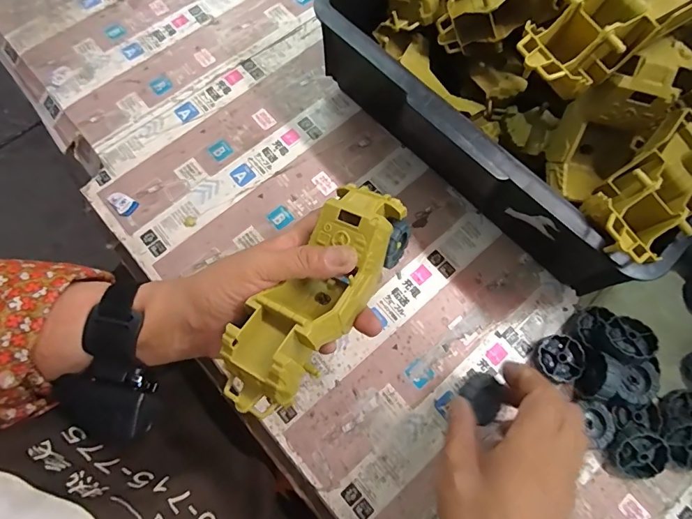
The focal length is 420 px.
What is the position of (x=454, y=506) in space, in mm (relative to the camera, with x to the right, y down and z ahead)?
(64, 147, 247)

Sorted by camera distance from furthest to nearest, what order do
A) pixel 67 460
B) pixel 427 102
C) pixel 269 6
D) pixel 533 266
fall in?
pixel 269 6, pixel 533 266, pixel 427 102, pixel 67 460

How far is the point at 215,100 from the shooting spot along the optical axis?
0.439m

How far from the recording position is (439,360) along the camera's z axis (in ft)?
1.199

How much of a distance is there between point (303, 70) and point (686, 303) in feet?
1.438

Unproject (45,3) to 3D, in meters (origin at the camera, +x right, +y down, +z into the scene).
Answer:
(-0.349, -0.297, 0.485)

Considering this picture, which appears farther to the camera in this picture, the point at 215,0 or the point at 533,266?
the point at 215,0

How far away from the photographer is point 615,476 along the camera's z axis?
341 mm

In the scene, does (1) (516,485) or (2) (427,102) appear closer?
(1) (516,485)

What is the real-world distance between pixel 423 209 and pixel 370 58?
144mm

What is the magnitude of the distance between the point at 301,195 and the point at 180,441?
243 mm

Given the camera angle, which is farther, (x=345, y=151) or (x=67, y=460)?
(x=345, y=151)

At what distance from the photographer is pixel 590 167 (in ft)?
1.178

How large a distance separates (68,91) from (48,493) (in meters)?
0.398

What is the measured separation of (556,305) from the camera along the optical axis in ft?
1.252

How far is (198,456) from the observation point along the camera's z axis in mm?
348

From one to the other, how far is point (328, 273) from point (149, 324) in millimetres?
123

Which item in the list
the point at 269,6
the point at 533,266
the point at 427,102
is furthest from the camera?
the point at 269,6

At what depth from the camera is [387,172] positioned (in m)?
0.418

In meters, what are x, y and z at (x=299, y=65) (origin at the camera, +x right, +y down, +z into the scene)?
(-0.050, -0.209, 0.451)

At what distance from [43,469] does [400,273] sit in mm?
291

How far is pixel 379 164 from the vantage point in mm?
420

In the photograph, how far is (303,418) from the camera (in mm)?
348
